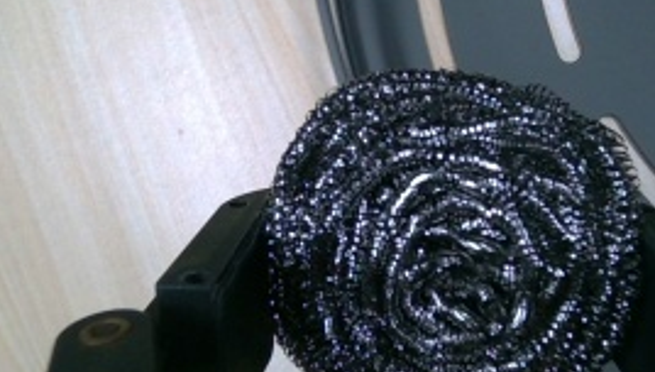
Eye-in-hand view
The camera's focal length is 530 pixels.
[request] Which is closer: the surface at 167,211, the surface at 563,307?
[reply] the surface at 563,307
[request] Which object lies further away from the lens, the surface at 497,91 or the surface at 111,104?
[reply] the surface at 111,104
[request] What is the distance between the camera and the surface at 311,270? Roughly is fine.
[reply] 74mm
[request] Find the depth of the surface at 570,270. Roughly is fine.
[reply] 68mm
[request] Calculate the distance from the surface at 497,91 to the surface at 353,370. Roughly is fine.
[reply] 44mm
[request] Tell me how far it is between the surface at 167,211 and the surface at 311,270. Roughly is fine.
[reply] 135mm
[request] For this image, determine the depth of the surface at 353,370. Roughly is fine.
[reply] 74mm
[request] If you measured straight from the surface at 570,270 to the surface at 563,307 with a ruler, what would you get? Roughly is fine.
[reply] 5mm
